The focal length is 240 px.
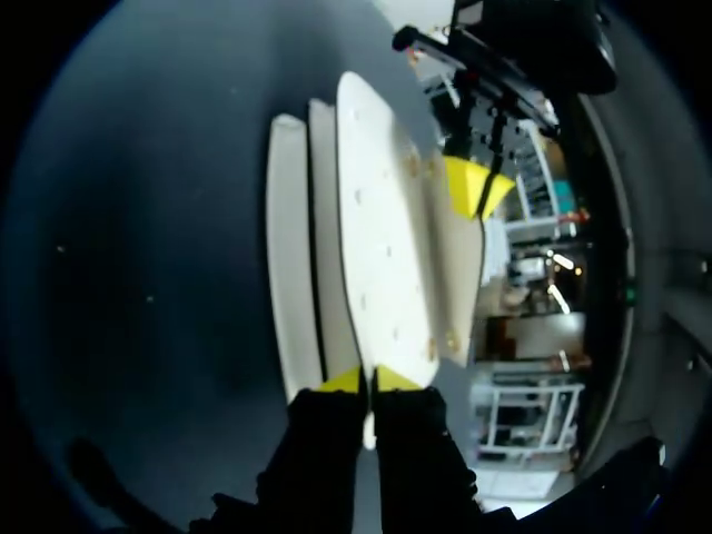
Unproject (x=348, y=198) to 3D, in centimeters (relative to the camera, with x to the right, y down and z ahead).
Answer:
(-0.9, -3.7, 10.7)

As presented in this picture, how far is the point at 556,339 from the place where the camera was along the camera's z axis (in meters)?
3.311

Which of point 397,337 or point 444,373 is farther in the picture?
point 444,373

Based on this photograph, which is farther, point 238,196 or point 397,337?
point 397,337

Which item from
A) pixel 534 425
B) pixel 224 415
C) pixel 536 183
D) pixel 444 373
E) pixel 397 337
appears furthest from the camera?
pixel 534 425

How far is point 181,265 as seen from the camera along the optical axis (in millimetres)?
84

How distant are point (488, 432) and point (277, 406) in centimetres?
442.0

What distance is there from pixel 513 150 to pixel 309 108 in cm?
16.2

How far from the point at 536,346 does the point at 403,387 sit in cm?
488.6

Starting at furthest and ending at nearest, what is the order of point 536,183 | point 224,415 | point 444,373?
point 536,183 > point 444,373 > point 224,415

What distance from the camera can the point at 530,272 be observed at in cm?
348.7

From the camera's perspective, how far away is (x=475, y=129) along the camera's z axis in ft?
0.364

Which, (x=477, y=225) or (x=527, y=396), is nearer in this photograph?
(x=477, y=225)

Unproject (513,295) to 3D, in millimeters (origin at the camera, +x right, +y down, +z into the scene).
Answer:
(2702, 339, 3797)

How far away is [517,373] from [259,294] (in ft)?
12.195

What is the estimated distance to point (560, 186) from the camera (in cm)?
187.3

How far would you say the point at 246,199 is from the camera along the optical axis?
0.114m

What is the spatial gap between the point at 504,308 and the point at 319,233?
4.632 meters

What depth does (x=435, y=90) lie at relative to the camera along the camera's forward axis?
9.348ft

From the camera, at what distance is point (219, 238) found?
0.101 metres

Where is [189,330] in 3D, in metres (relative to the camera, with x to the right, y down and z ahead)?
(-0.082, 0.025, 0.084)

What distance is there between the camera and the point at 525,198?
215.8cm

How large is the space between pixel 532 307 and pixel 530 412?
1927 millimetres
